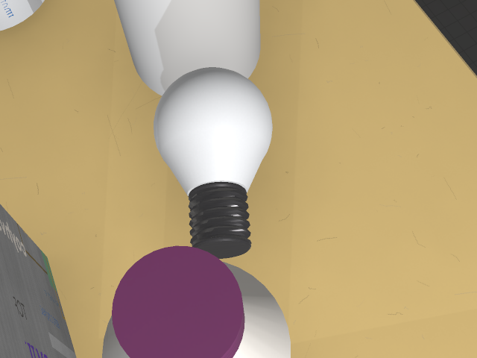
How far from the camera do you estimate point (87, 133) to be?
0.376 m

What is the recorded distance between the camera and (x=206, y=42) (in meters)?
0.333

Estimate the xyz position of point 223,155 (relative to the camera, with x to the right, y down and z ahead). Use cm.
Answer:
(-0.6, -1.0, 32.0)

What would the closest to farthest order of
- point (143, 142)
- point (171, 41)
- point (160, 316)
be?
point (160, 316) < point (171, 41) < point (143, 142)

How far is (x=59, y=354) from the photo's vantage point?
299 millimetres

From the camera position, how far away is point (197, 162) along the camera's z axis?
1.054 feet

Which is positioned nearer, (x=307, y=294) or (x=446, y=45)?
(x=307, y=294)

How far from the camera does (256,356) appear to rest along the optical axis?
20.0 centimetres

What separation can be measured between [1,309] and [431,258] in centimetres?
19.2

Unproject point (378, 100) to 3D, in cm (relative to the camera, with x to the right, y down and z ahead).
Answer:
(6.8, -3.8, 37.7)

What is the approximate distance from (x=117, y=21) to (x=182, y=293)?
0.832 ft

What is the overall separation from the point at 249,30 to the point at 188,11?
47 millimetres

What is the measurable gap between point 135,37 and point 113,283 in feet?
0.361

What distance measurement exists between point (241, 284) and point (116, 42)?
219mm

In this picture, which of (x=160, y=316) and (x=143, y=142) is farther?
(x=143, y=142)

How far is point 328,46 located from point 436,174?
8.5cm

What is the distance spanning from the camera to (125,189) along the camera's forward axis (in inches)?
14.31

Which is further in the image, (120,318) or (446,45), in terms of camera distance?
(446,45)

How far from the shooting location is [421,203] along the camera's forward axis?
1.165 feet

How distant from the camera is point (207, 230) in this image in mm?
315

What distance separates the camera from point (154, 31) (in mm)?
327

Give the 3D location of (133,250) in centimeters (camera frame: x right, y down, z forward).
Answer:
(-4.8, 3.2, 35.1)

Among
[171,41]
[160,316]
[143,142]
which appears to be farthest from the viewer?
[143,142]
